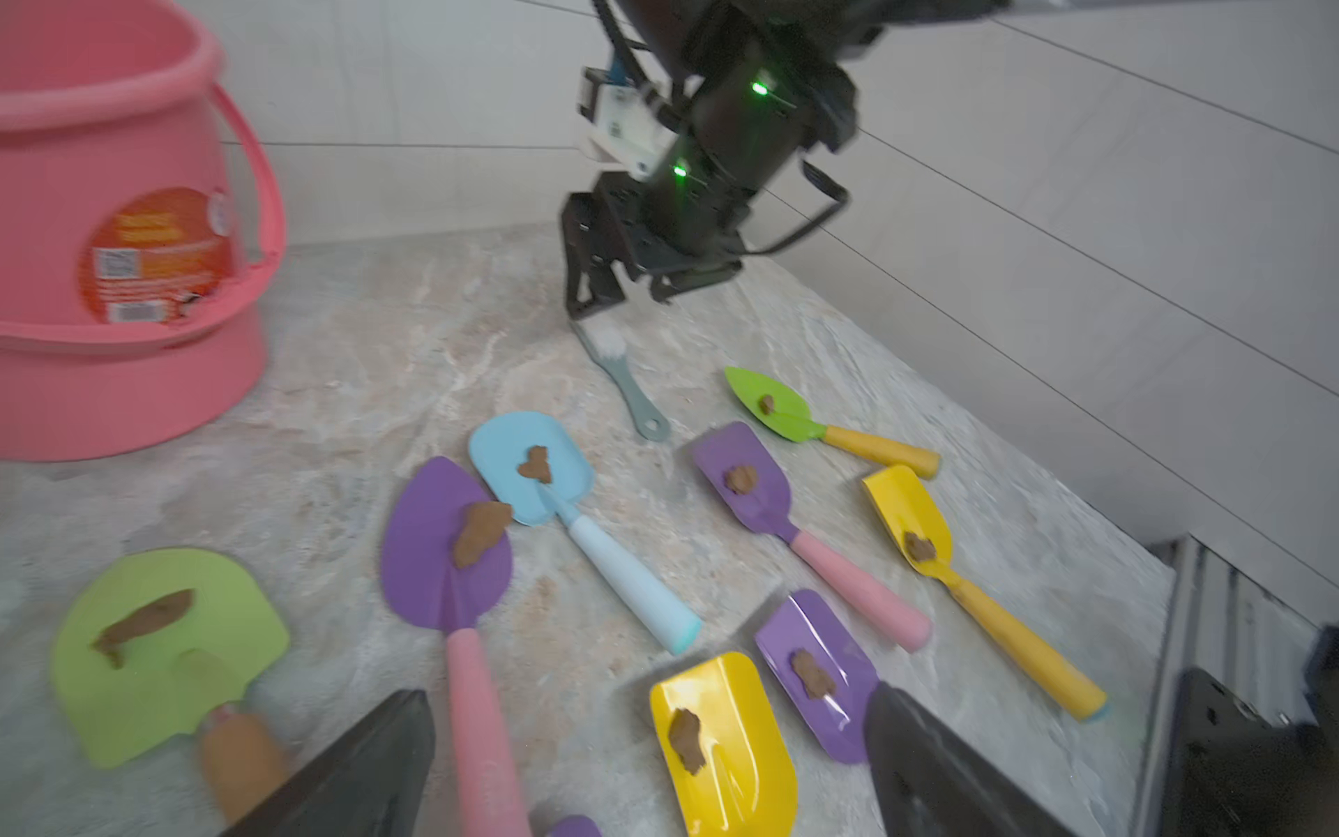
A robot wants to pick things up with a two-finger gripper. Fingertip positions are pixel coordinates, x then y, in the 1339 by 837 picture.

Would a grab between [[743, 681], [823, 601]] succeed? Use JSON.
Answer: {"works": false, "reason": "blocked"}

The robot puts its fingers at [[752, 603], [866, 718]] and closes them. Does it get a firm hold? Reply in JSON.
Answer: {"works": true}

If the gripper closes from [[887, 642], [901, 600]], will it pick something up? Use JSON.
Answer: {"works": false, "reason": "off_balance"}

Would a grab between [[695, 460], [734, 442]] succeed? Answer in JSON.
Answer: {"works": false, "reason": "too_narrow"}

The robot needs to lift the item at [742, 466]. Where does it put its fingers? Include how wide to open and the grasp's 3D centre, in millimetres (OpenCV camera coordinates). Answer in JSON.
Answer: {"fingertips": [[777, 555], [812, 525]], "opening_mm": 47, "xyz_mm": [108, 70, 352]}

